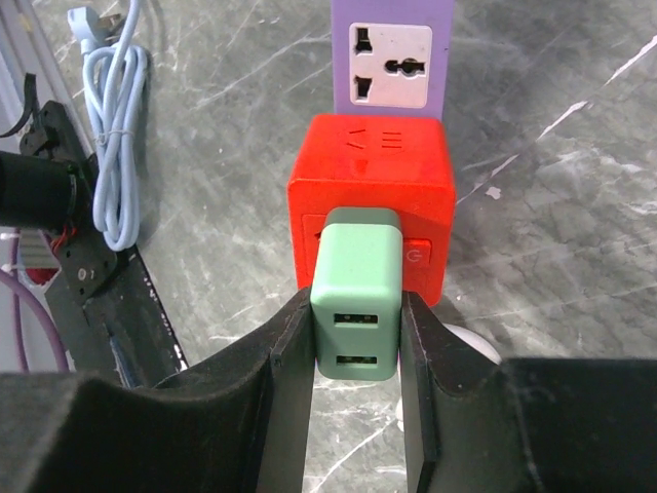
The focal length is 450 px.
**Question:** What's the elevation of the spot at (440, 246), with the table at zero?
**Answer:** 8.3cm.

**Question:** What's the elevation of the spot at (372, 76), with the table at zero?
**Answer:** 8.0cm.

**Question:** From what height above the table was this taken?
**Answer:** 24.2cm.

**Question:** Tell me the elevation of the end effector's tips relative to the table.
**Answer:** 11.0cm.

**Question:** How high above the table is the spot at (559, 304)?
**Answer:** 0.0cm.

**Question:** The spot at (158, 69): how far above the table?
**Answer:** 0.0cm.

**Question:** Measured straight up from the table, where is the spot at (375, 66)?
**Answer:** 8.1cm.

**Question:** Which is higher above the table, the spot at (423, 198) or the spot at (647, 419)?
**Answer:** The spot at (647, 419).

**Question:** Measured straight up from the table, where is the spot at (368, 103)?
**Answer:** 7.5cm.

